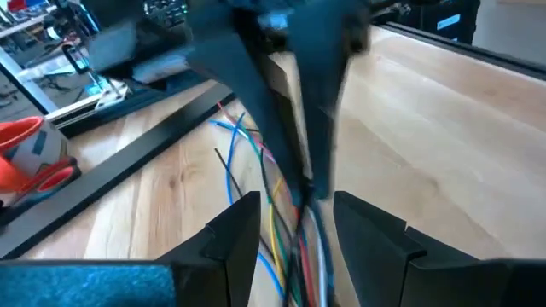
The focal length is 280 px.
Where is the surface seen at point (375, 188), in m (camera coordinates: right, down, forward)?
(0.071, 0.023, 0.195)

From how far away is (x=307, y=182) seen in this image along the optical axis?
12.6cm

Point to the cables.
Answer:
(299,248)

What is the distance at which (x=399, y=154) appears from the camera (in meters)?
0.211

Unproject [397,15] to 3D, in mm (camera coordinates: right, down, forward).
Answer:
(198, -226, 441)

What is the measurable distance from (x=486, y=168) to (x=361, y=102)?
126mm

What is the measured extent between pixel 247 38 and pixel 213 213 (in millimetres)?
145

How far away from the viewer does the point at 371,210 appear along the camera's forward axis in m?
0.085

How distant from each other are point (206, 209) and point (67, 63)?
2.070 m

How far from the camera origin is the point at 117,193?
28.5 centimetres

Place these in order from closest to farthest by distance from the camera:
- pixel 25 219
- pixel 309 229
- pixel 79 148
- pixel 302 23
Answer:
pixel 302 23 → pixel 309 229 → pixel 25 219 → pixel 79 148

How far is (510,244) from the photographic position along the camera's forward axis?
14.3 cm

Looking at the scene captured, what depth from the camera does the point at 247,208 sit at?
86 millimetres

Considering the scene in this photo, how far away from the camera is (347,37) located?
0.113 meters

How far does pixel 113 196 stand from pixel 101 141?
0.153 metres

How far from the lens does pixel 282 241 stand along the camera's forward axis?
18.4cm

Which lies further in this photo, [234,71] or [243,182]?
[243,182]

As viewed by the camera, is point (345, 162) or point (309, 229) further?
point (345, 162)
